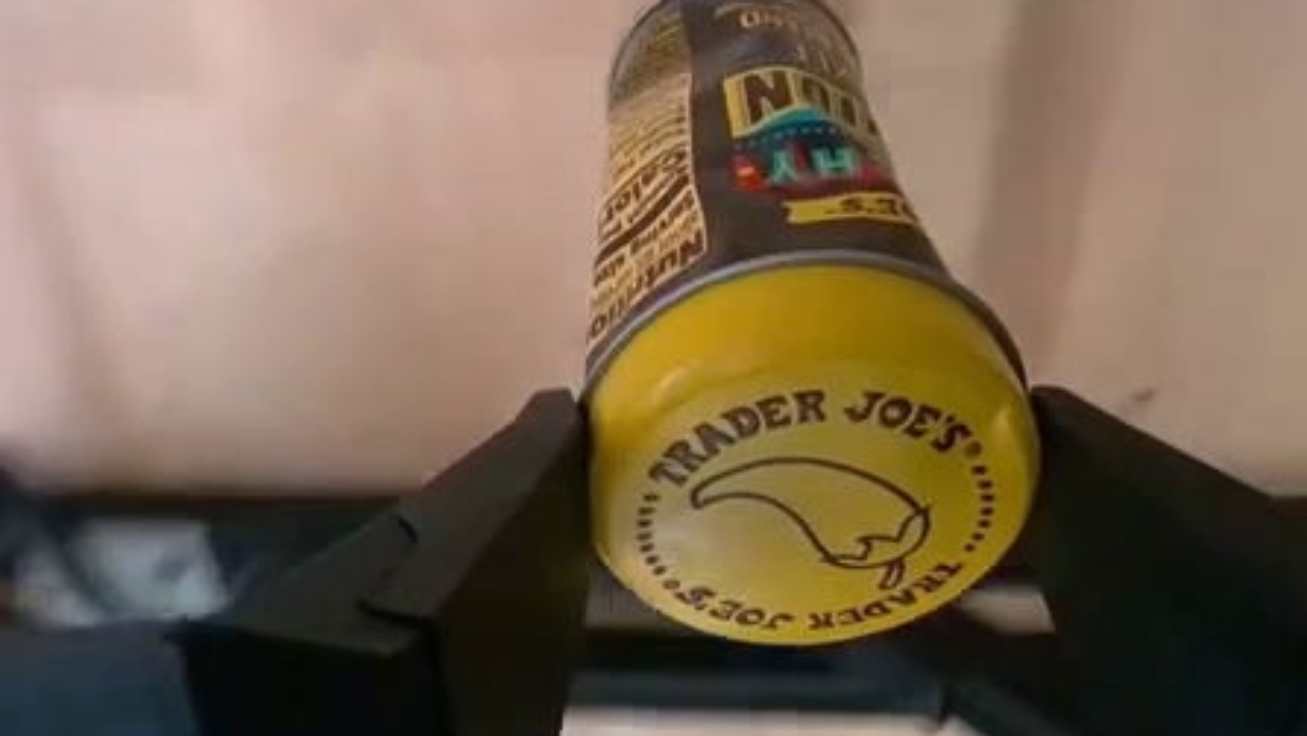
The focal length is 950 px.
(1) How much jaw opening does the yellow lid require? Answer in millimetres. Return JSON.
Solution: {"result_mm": 41}
